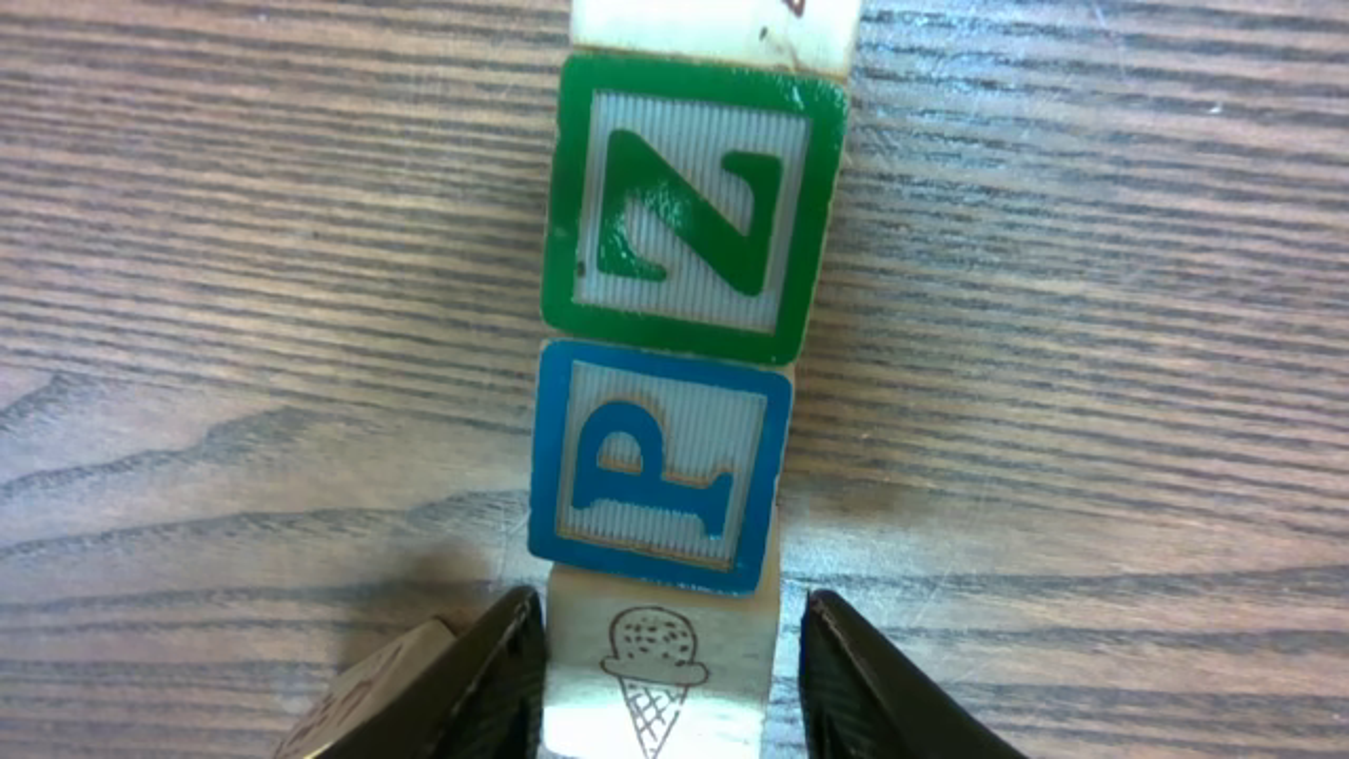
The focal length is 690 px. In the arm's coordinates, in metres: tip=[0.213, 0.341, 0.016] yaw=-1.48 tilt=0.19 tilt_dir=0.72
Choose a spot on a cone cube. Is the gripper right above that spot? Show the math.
Cone cube: pixel (658, 658)
Spot straight below the gripper: (666, 627)
Error right in the picture: about 0.000 m
Error up in the picture: about -0.002 m
Picture right, in the arm's axes = (cos(yaw), sin(yaw)) = (cos(-1.48), sin(-1.48)) = (0.091, -0.996)
Picture up, in the arm's axes = (-sin(yaw), cos(yaw)) = (0.996, 0.091)
Move = error right * picture right + error up * picture up = 0.000 * (0.091, -0.996) + (-0.002) * (0.996, 0.091) = (-0.002, 0.000) m
Target = tip + move = (0.213, 0.341) + (-0.002, 0.000) = (0.211, 0.341) m
Distance to move = sqrt((-0.002)^2 + 0.000^2) = 0.002 m
Lined up (within 0.02 m)? 0.002 < 0.02, so yes
